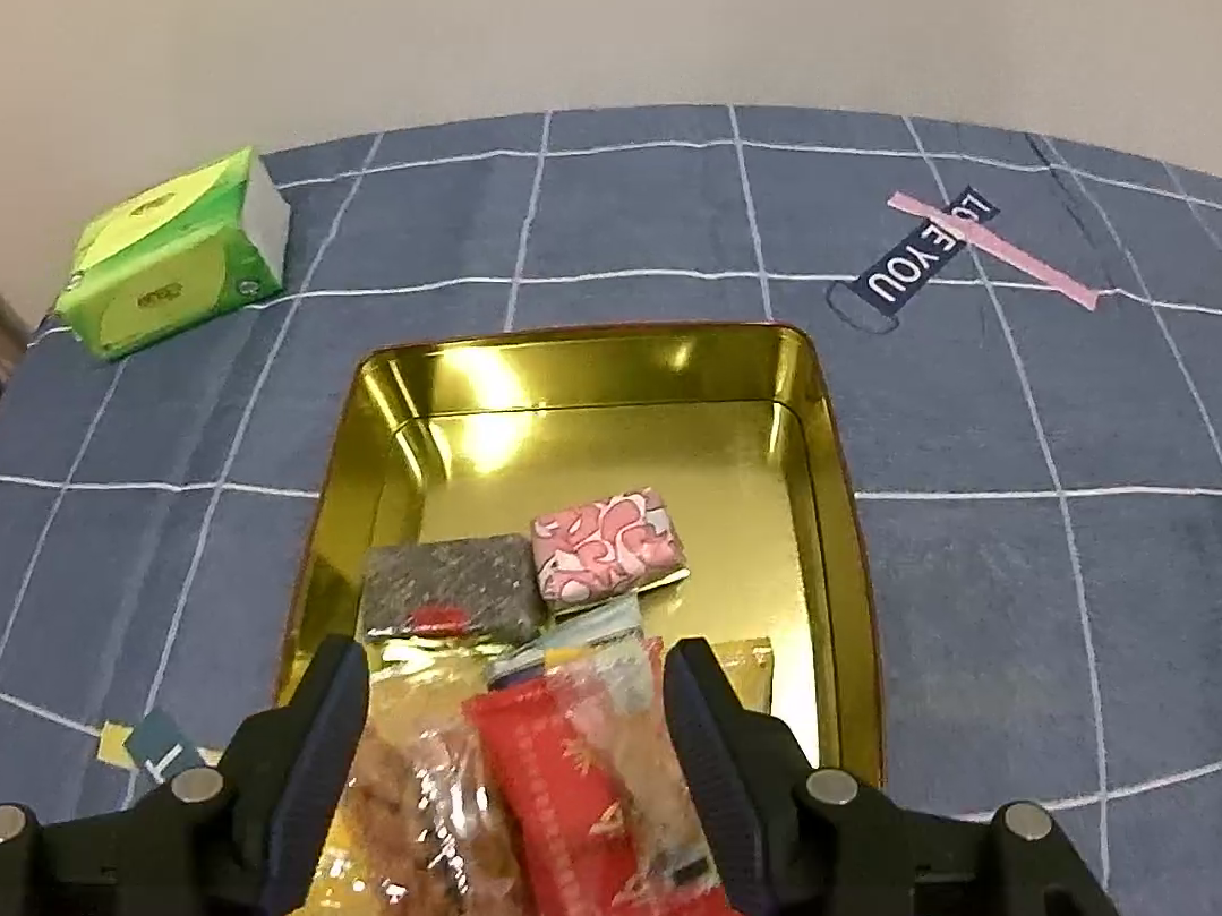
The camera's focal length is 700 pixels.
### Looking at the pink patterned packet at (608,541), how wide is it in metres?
0.034m

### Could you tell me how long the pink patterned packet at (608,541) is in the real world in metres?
0.050m

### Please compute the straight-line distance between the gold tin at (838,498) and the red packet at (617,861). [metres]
0.133m

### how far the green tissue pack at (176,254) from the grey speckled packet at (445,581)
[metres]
0.252m

